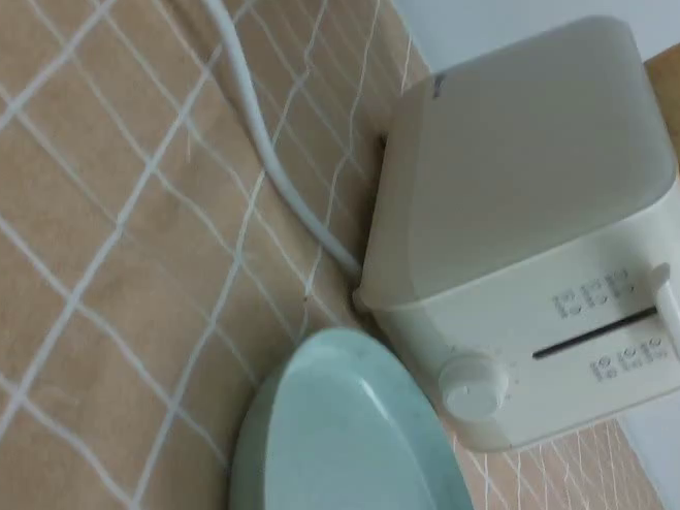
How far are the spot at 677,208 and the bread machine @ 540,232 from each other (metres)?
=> About 0.060 metres
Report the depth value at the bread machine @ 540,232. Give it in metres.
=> About 0.405 metres
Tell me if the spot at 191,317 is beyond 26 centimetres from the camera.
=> Yep
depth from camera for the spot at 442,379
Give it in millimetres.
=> About 429 millimetres
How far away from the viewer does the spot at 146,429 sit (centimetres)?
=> About 29.4 centimetres
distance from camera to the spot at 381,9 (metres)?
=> About 0.723 metres
